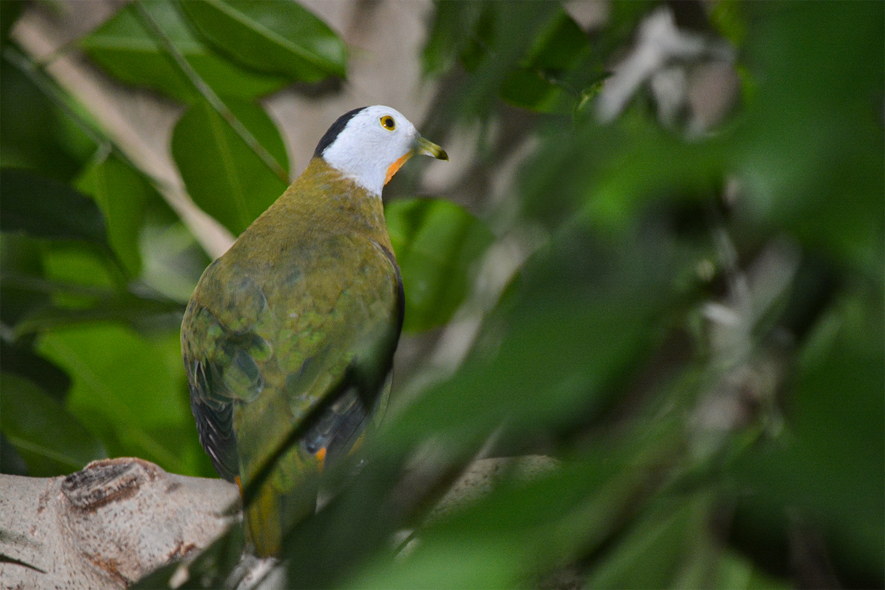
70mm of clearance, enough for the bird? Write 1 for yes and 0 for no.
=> 0
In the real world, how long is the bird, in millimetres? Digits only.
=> 230
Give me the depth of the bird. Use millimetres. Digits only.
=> 511
